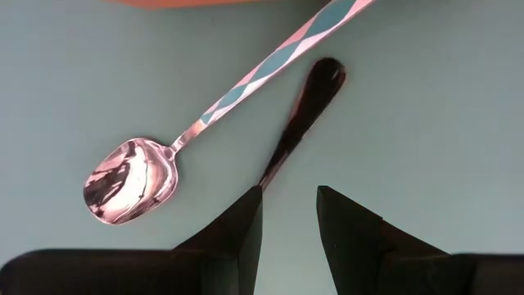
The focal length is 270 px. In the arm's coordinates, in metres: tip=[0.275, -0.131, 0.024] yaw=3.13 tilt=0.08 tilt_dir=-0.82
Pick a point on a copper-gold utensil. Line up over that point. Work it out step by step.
Copper-gold utensil: at (132, 183)
Going straight down, the gripper lands at: (286, 162)
Error right in the image ≈ -0.084 m
Error up in the image ≈ -0.009 m
Image right, in the arm's axes = (cos(yaw), sin(yaw)) = (cos(3.13), sin(3.13)) = (-1.000, 0.012)
Image up, in the arm's axes = (-sin(yaw), cos(yaw)) = (-0.012, -1.000)
Move = error right × image right + error up × image up = -0.084 × (-1.000, 0.012) + (-0.009) × (-0.012, -1.000) = (0.084, 0.008) m
Target = tip + move = (0.275, -0.131) + (0.084, 0.008) = (0.359, -0.123) m
Length of the move = √(0.084² + 0.008²) = 0.084 m
Lined up to begin with (within 0.02 m)? 0.084 ≥ 0.02, so no
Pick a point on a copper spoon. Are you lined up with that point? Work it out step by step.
Copper spoon: at (326, 78)
Going straight down, the gripper lands at: (286, 162)
Error right in the image ≈ 0.019 m
Error up in the image ≈ 0.045 m
Image right, in the arm's axes = (cos(yaw), sin(yaw)) = (cos(3.13), sin(3.13)) = (-1.000, 0.012)
Image up, in the arm's axes = (-sin(yaw), cos(yaw)) = (-0.012, -1.000)
Move = error right × image right + error up × image up = 0.019 × (-1.000, 0.012) + 0.045 × (-0.012, -1.000) = (-0.020, -0.045) m
Target = tip + move = (0.275, -0.131) + (-0.020, -0.045) = (0.255, -0.176) m
Length of the move = √((-0.020)² + (-0.045)²) = 0.049 m
Lined up (within 0.02 m)? 0.049 ≥ 0.02, so no
